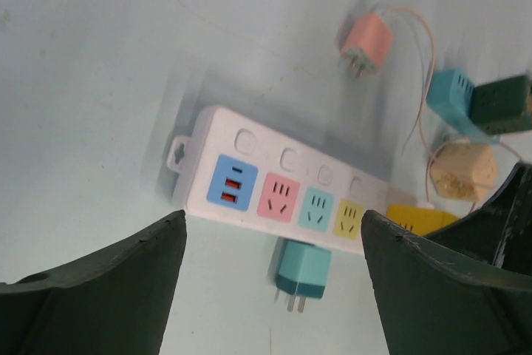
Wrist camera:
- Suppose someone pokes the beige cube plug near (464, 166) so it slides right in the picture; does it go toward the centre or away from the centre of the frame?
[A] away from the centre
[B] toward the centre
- A
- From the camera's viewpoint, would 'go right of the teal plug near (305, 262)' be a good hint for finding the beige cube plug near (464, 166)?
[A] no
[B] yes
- B
